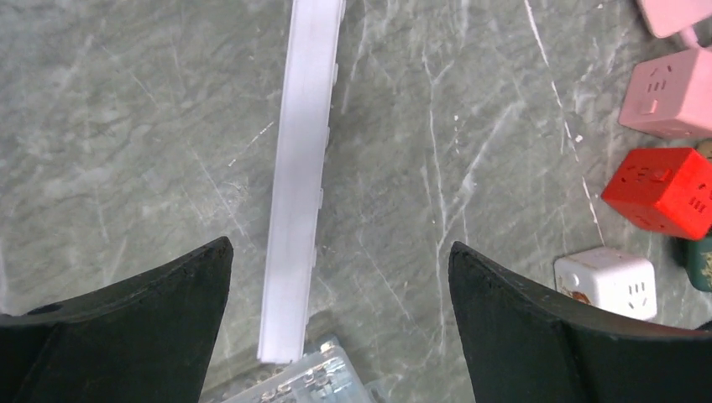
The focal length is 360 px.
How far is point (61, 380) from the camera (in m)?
0.063
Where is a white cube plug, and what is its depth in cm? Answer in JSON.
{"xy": [604, 276], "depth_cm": 30.6}
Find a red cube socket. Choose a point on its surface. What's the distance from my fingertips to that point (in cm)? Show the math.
Where the fingertips would meet: pixel (340, 246), depth ≈ 14.9 cm
Red cube socket: pixel (658, 189), depth ≈ 30.6 cm
Forward = object depth − fingertip depth = 30.6 − 14.9 = 15.7 cm
Right of the fingertips ≈ 26.6 cm
Down from the fingertips ≈ -3.0 cm
Total distance = √(forward² + right² + down²) = √(15.7² + 26.6² + (-3.0)²) = 31.0 cm
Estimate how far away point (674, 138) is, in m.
0.345
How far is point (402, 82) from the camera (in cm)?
31.2
